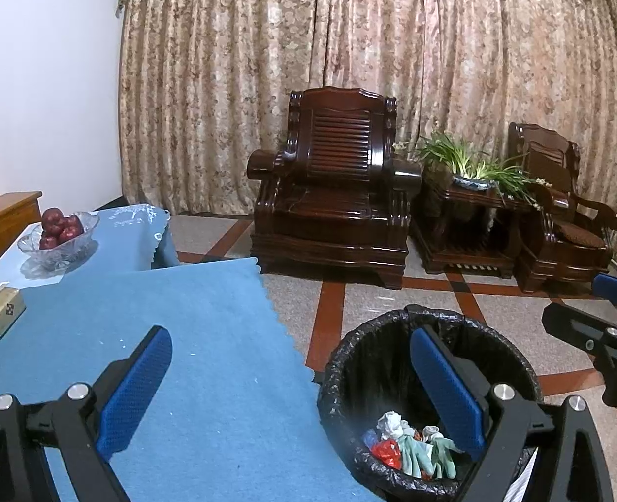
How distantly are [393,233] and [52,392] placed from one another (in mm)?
1417

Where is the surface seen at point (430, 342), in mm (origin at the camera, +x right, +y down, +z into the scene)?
(45, 33, 101)

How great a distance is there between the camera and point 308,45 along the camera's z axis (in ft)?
5.73

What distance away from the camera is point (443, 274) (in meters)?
1.67

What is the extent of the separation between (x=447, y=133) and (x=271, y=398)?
2067 millimetres

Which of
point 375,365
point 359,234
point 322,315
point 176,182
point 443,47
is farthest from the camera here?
point 176,182

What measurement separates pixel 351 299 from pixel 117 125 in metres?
2.42

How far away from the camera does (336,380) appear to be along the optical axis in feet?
1.22

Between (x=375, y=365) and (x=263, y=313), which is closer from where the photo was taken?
(x=375, y=365)

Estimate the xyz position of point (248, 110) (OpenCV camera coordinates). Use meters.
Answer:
(-0.440, -1.050, 2.069)

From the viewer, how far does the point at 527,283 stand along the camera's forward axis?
1474mm

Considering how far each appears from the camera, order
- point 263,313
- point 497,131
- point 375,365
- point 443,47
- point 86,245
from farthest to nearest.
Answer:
point 497,131 > point 443,47 > point 86,245 > point 263,313 > point 375,365

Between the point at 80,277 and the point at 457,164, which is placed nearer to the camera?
the point at 80,277

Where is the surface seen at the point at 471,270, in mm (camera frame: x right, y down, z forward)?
(1033, 127, 1714)

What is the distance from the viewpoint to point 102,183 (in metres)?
2.05

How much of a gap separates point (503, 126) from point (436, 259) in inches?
47.62

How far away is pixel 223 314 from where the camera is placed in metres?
0.53

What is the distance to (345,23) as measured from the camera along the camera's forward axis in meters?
1.65

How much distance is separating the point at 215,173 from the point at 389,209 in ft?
4.80

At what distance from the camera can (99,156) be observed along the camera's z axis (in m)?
1.96

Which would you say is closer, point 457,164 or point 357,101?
point 457,164

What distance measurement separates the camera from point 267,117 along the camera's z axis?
2.05 metres

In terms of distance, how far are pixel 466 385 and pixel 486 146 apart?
2.33 metres
